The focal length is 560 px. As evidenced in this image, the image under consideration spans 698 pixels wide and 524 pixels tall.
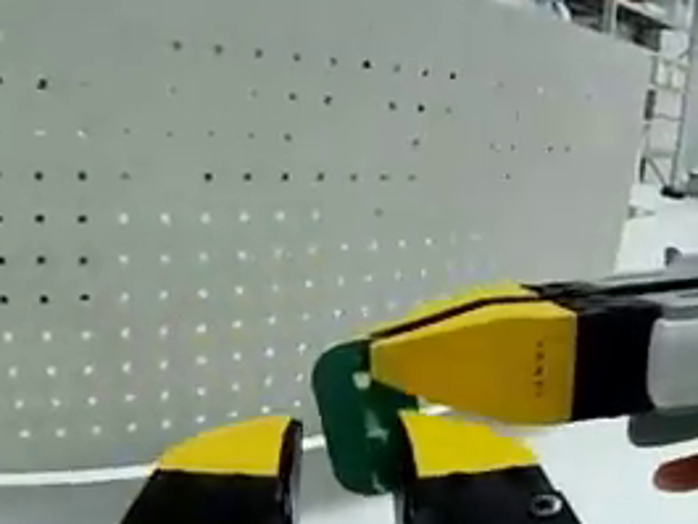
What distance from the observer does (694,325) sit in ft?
0.35

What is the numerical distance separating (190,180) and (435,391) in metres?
0.24

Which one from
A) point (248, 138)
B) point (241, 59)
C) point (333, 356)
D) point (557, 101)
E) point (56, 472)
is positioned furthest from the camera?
point (557, 101)

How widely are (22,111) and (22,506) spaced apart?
0.884 ft

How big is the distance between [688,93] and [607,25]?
1668 millimetres

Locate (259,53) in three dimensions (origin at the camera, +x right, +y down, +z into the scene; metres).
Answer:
(-0.055, -0.125, 0.319)

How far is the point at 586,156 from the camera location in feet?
1.67

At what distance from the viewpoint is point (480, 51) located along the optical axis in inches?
15.68

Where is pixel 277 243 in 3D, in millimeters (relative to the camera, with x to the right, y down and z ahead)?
(-47, -12, 370)

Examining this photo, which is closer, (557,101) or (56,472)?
(56,472)

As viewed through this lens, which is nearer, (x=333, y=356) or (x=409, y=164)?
(x=333, y=356)

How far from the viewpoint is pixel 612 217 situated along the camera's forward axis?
56.9 centimetres

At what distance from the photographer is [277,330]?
39.4cm

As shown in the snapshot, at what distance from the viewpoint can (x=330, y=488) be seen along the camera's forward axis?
40.7 centimetres

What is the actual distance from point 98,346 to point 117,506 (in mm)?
122

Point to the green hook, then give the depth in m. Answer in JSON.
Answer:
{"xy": [354, 412], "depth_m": 0.137}

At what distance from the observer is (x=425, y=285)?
0.45 m

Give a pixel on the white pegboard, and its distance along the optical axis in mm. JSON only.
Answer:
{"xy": [243, 222], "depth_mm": 352}

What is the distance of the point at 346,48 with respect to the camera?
342 millimetres
